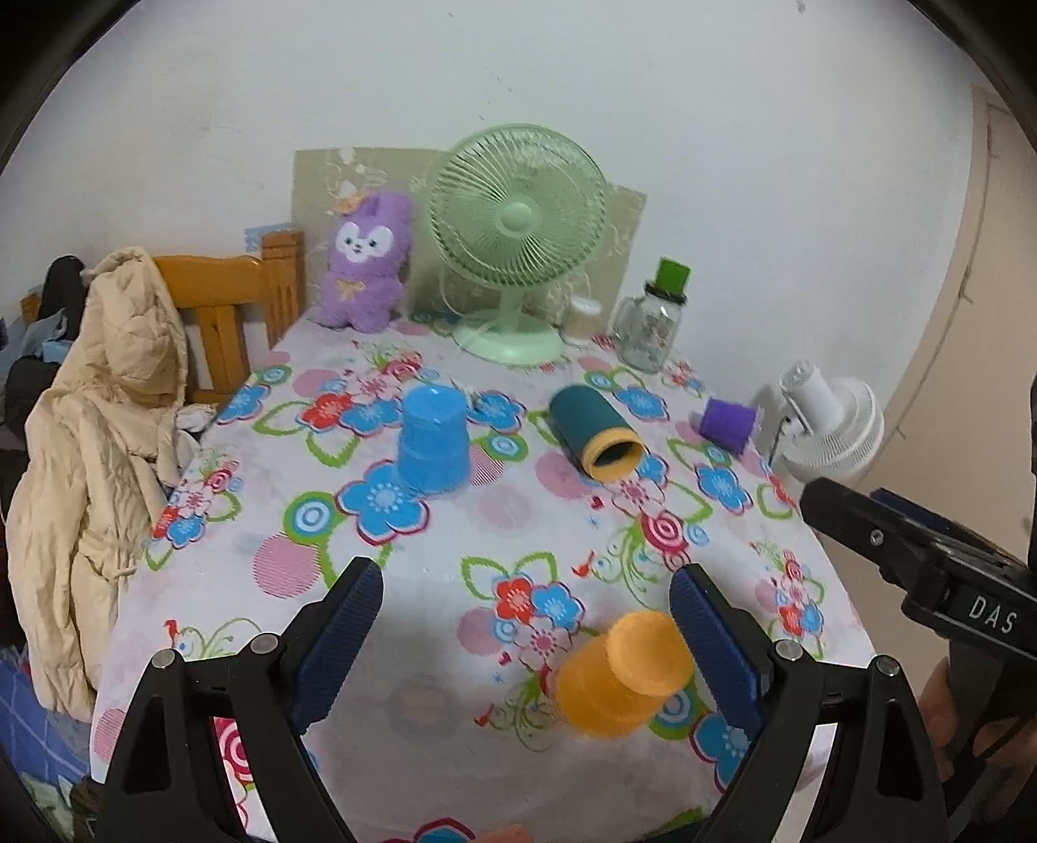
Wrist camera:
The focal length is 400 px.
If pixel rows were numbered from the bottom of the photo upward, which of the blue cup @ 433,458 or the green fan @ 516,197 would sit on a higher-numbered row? The green fan
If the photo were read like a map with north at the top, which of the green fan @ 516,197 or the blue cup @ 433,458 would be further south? The blue cup
